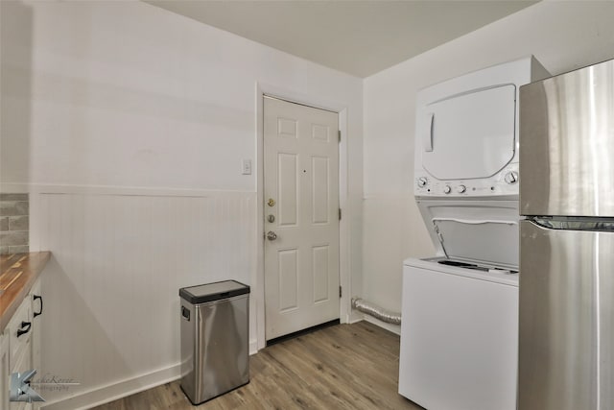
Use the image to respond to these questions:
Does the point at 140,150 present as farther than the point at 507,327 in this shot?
Yes

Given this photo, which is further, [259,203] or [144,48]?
[259,203]

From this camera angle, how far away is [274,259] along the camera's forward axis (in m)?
2.67

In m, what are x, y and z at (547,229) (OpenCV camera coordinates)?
(0.89, 0.09, 1.17)

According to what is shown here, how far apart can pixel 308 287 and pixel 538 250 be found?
1.97 m

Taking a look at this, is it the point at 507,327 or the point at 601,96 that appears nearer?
the point at 601,96

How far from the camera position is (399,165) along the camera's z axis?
285 centimetres

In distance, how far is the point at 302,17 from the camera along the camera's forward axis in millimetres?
2164

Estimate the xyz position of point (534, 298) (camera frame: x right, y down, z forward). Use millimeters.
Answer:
(873, 357, 1215)

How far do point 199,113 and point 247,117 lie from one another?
1.23 ft

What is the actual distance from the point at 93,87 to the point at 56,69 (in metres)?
0.18

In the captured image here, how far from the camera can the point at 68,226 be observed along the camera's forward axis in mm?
1774

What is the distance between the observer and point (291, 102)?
275cm

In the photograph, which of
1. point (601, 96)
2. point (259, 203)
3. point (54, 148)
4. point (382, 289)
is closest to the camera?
point (601, 96)

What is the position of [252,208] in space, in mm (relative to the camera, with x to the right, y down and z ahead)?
(-423, 30, 2471)

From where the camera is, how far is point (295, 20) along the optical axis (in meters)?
2.20

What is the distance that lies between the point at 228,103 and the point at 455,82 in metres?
1.53

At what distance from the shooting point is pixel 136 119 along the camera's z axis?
1985 millimetres

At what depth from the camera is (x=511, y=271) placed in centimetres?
163

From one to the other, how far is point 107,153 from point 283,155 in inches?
50.7

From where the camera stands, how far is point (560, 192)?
114 cm

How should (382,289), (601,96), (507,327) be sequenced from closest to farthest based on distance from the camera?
(601,96) → (507,327) → (382,289)

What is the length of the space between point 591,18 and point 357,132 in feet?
5.92
